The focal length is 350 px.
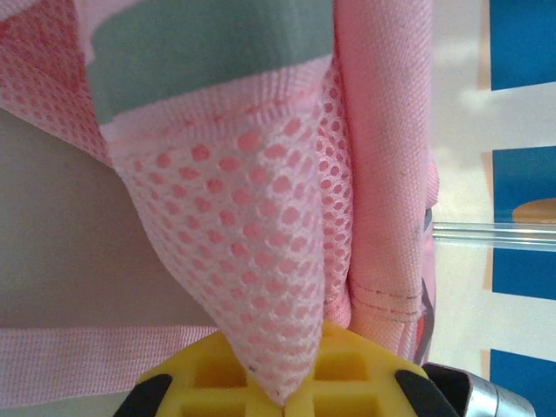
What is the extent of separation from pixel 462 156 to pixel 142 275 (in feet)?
1.84

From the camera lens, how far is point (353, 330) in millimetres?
80

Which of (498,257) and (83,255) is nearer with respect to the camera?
(83,255)

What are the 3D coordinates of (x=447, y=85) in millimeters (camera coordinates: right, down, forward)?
(225, -164, 452)

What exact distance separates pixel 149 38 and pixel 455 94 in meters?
0.51

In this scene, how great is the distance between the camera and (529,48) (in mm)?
382

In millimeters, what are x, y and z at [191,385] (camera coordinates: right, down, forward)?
(-15, 31, 60)

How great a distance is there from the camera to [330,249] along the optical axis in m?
0.07

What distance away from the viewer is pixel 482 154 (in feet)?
1.79

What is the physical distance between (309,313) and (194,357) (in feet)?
0.10

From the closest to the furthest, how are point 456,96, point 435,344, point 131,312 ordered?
point 131,312
point 456,96
point 435,344

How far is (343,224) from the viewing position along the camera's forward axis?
6.7cm

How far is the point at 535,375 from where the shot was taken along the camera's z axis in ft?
1.98

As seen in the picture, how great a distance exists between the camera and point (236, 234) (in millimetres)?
46

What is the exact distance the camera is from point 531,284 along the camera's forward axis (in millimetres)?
671

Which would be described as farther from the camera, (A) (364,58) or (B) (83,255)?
(B) (83,255)

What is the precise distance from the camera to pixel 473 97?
1.506ft

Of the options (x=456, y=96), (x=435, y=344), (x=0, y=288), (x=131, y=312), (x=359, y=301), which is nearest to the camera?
(x=359, y=301)

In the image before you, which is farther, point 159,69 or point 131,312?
point 131,312

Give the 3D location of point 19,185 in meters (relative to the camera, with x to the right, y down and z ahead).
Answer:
(-0.087, -0.008, 0.115)

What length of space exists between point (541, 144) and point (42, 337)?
0.62 m
